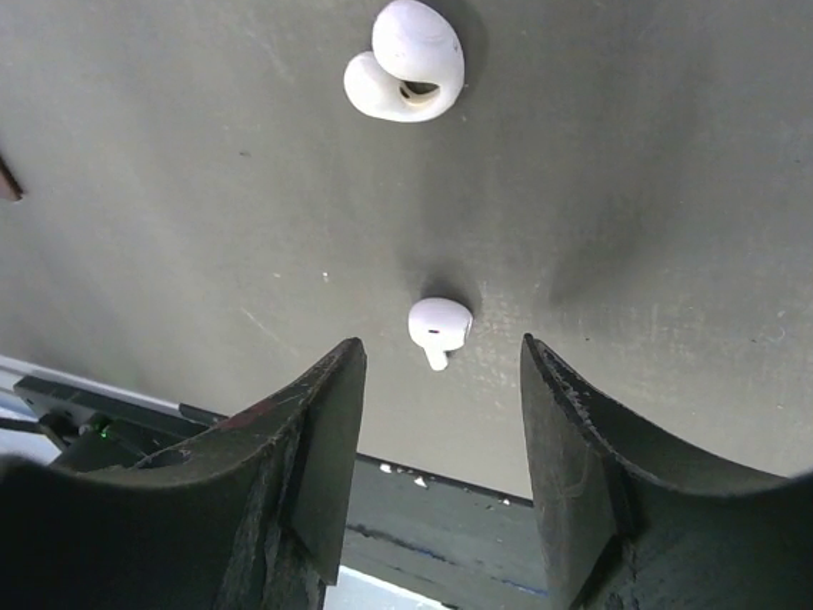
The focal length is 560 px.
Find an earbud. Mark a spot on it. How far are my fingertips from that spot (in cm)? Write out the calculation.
Where the fingertips would meet: pixel (443, 347), depth ≈ 14.9 cm
Earbud: pixel (415, 42), depth ≈ 10.8 cm
Forward = object depth - fingertip depth = 10.8 - 14.9 = -4.1 cm
Right of the fingertips ≈ -0.4 cm
Down from the fingertips ≈ -6.5 cm
Distance = √(forward² + right² + down²) = √((-4.1)² + (-0.4)² + (-6.5)²) = 7.7 cm
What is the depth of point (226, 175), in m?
0.170
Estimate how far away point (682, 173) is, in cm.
11.6
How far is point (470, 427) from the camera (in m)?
0.202
